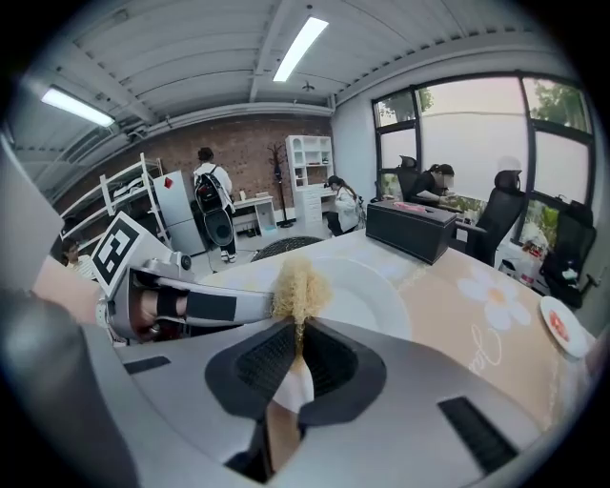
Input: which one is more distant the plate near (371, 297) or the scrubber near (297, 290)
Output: the plate
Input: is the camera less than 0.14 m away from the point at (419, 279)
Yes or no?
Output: no
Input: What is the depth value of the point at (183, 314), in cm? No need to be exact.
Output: roughly 9 cm
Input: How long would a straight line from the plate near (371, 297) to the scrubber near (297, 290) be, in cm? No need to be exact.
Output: roughly 8 cm
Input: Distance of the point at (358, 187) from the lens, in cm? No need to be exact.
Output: roughly 300 cm
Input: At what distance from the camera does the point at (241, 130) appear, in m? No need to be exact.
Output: roughly 2.31 m
